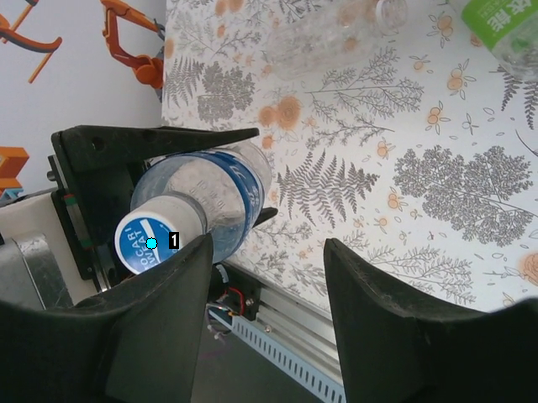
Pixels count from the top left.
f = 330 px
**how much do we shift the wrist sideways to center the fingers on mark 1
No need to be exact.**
Estimate: 4 cm left.

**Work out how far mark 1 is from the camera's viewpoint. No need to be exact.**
Somewhere near 13 cm.

